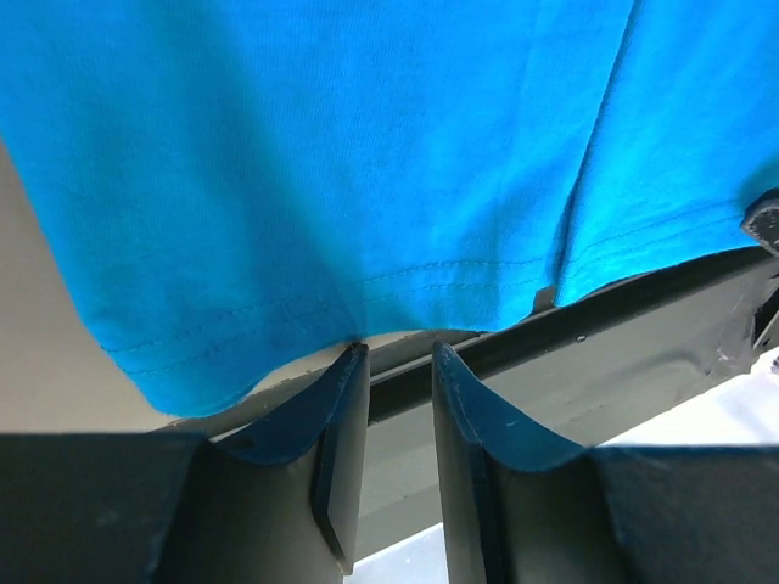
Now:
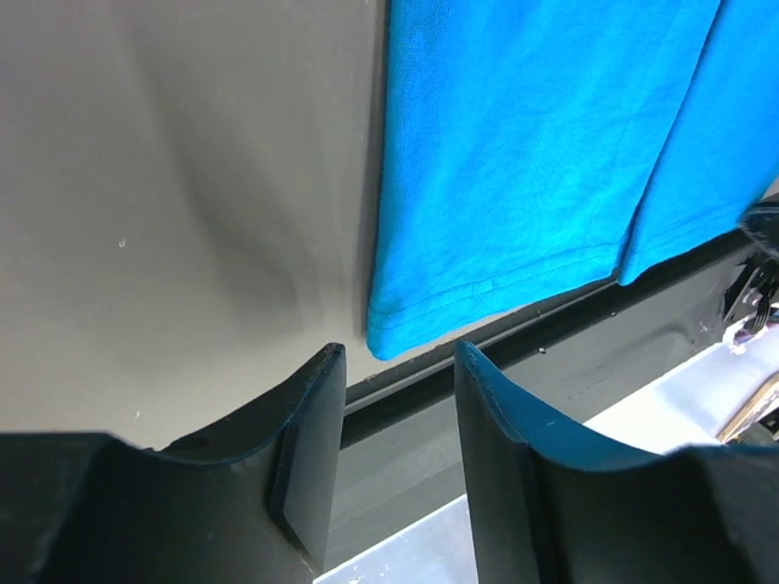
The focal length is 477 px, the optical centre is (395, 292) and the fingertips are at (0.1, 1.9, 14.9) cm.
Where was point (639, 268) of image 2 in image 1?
[587, 284]
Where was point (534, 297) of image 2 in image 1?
[411, 323]
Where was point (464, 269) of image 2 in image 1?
[254, 279]
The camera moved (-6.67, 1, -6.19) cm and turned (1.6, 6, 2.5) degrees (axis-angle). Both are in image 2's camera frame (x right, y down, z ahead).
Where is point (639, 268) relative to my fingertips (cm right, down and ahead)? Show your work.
Same point in image 1: (587, 284)
Lens distortion: small
With the camera's turn undone = (587, 284) rotated by (-1.6, -6, -2.5) degrees = (531, 290)
Disparity in x = 531 - 639 = -108 px
Pixels from centre = 531 - 395 = 136 px
Depth = (focal length · move right - pixels from centre · move ahead) / disparity = (477 · (-6.67) - 136 · (-6.19)) / (-108) = (-3181.59 - (-841.84)) / (-108) = -2339.75 / (-108) = 21.7 cm
Right of the camera = (x - centre x) · depth / focal length = (639 - 395) · 21.7 / 477 = 11.1 cm
Down from the camera = (y - centre y) · depth / focal length = (268 - 292) · 21.7 / 477 = -1.1 cm
From the fingertips = (right, down, depth) - fingertips = (11.1, -1.1, 21.7) - (0.1, 1.9, 14.9) = (11.0, -3.0, 6.8) cm
Between the fingers? no
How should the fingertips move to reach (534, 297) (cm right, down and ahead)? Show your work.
Same point in image 1: (411, 323)
Lens distortion: small
With the camera's turn undone = (411, 323) rotated by (-1.6, -6, -2.5) degrees = (363, 337)
Disparity in x = 363 - 534 = -171 px
Pixels from centre = 363 - 395 = -32 px
Depth = (focal length · move right - pixels from centre · move ahead) / disparity = (477 · (-6.67) - (-32) · (-6.19)) / (-171) = (-3181.59 - 198.08) / (-171) = -3379.67 / (-171) = 19.8 cm
Right of the camera = (x - centre x) · depth / focal length = (534 - 395) · 19.8 / 477 = 5.8 cm
Down from the camera = (y - centre y) · depth / focal length = (297 - 292) · 19.8 / 477 = 0.2 cm
From the fingertips = (right, down, depth) - fingertips = (5.8, 0.2, 19.8) - (0.1, 1.9, 14.9) = (5.7, -1.7, 4.9) cm
Between the fingers? no
